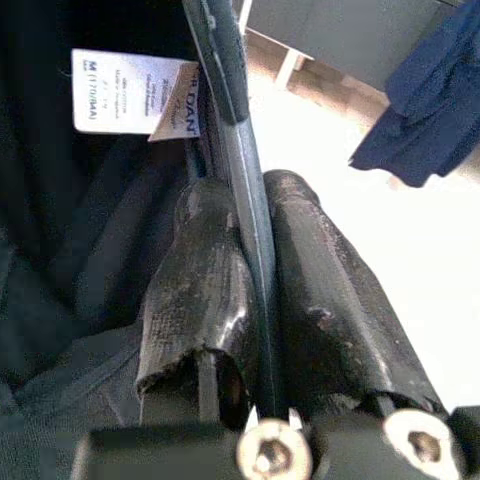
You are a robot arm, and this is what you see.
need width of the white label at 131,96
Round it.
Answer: ~2 centimeters
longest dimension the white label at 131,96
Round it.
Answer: ~3 centimeters
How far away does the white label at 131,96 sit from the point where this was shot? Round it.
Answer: ~11 centimeters
